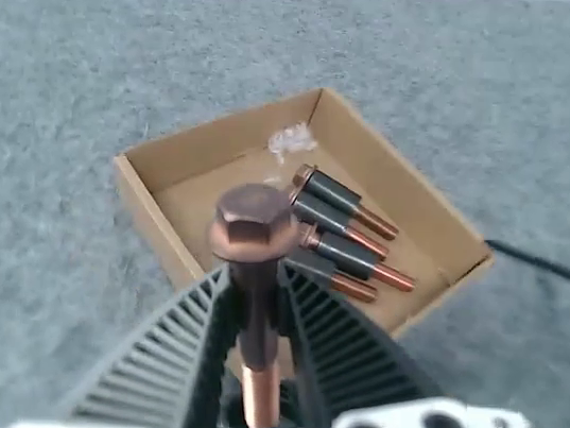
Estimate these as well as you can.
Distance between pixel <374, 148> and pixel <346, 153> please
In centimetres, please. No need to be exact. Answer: 3 cm.
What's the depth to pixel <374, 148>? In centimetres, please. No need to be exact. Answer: 35 cm.
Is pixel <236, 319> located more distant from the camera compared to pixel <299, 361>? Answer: Yep.
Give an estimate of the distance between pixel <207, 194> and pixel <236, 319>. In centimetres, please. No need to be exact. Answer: 22 cm.
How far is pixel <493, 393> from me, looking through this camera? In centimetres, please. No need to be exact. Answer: 30 cm.
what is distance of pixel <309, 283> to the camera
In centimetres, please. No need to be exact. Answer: 11 cm.
